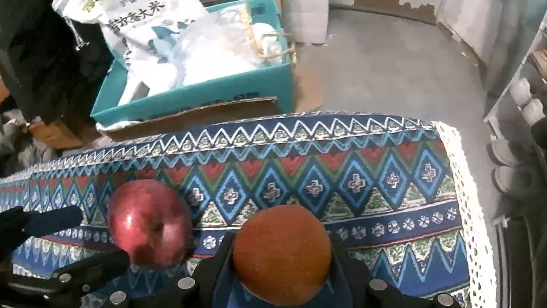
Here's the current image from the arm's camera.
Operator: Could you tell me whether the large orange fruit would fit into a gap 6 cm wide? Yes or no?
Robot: yes
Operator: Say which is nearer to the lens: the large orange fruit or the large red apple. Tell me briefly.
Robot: The large orange fruit.
